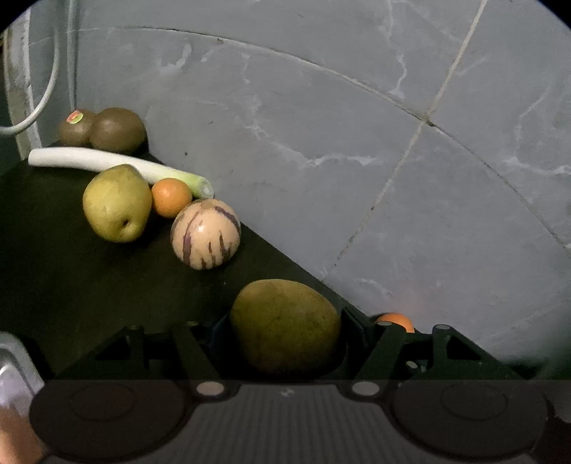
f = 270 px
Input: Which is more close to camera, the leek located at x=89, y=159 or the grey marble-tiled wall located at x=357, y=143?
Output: The grey marble-tiled wall.
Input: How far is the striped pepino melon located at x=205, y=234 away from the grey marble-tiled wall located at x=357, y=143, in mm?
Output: 104 mm.
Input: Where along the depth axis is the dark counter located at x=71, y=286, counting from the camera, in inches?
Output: 5.6 in.
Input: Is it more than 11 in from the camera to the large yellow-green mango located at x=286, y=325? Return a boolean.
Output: False
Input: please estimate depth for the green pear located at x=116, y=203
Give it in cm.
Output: 14.4 cm.
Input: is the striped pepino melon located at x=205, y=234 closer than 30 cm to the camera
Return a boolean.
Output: True
